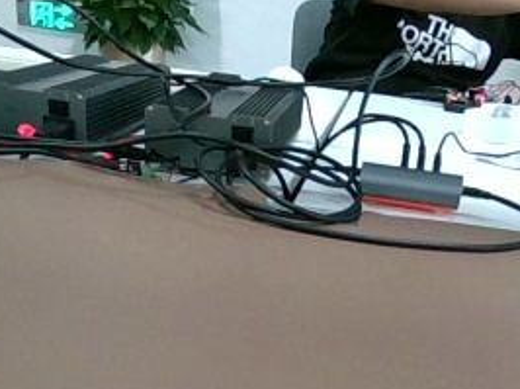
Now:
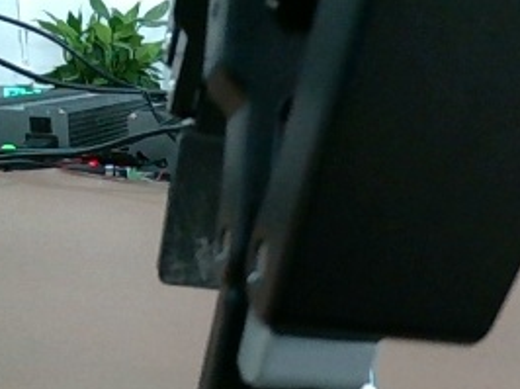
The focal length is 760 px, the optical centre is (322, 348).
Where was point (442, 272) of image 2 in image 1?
moved
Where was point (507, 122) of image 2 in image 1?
moved
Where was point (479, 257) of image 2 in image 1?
moved
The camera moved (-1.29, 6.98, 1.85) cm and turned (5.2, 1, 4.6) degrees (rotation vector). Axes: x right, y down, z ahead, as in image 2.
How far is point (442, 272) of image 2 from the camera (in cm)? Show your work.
In image 1: it moved, so can't triangulate
Depth by eye ≈ 10.6 cm
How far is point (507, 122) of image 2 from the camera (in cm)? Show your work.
In image 1: it moved, so can't triangulate
Depth by eye ≈ 9.5 cm
